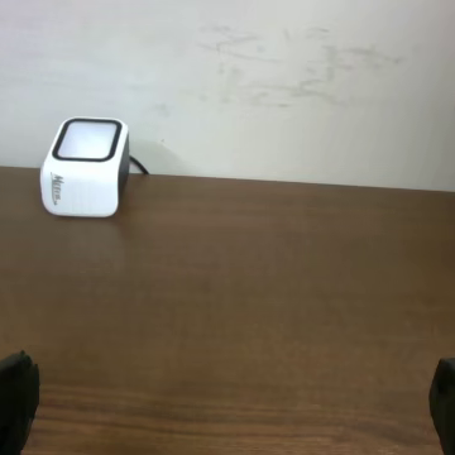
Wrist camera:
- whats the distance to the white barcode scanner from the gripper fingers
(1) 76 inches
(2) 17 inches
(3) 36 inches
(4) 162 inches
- 2
